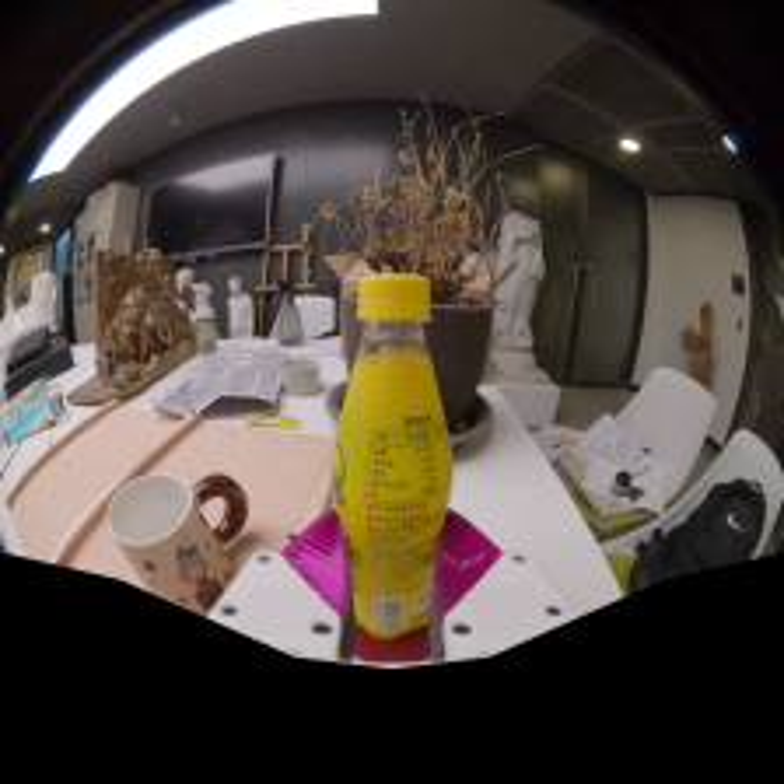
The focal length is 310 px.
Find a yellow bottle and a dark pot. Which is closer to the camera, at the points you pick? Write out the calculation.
Yellow bottle: pixel (393, 456), depth: about 10.3 cm
Dark pot: pixel (460, 337), depth: about 38.4 cm
Depths: 10.3 < 38.4
Answer: yellow bottle
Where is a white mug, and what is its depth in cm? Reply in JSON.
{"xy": [159, 523], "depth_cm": 19.0}
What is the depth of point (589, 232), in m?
2.400
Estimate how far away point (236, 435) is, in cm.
43.6
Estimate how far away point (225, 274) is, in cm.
232.0
